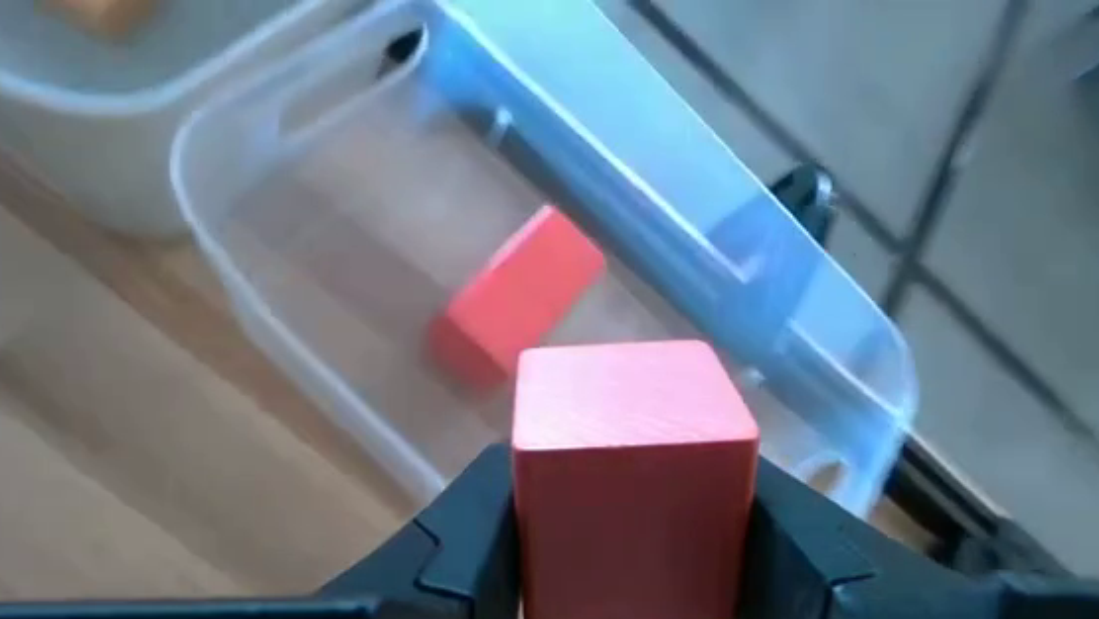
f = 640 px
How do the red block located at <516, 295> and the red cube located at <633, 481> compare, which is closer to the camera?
the red cube

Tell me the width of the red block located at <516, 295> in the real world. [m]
about 0.030m

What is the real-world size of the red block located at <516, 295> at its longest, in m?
about 0.069m

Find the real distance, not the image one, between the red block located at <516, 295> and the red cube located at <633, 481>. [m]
about 0.141m

